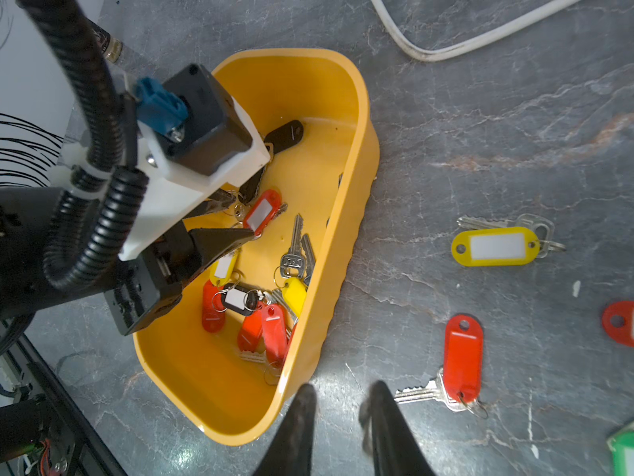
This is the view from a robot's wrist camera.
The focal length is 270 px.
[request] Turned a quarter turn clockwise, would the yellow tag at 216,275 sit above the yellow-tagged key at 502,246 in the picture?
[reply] yes
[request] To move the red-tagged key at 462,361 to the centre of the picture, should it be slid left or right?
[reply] left
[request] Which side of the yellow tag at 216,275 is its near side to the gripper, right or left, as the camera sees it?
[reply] right
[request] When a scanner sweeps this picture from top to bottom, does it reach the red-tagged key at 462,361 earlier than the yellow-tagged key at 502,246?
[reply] no
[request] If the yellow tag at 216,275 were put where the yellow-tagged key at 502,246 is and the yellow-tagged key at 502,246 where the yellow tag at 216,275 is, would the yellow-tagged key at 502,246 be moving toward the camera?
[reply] no
